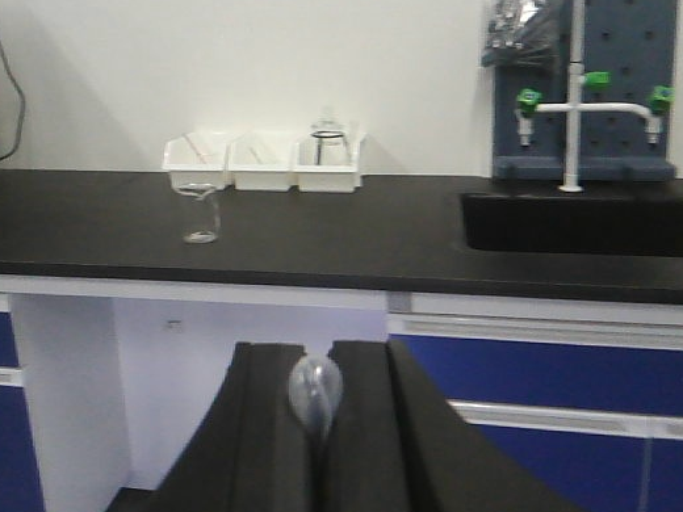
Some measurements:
The distance from the camera to the black bench at [331, 239] is 3.7 feet.
From the camera's viewpoint, the farther of the surface at [497, 17] and the surface at [654, 349] is the surface at [497, 17].
Relative to the camera, the surface at [385, 370] sits at a depth of 0.4 feet.
Of the surface at [340, 67] and the surface at [237, 401], the shallower in depth is the surface at [237, 401].
The z-distance from the camera to the surface at [632, 4] is 4.7 feet.
Measured point to point, the black bench at [331, 239] and the surface at [340, 67] are 2.0 feet apart.
Looking through the camera, the surface at [117, 474] is about 4.9 feet away.
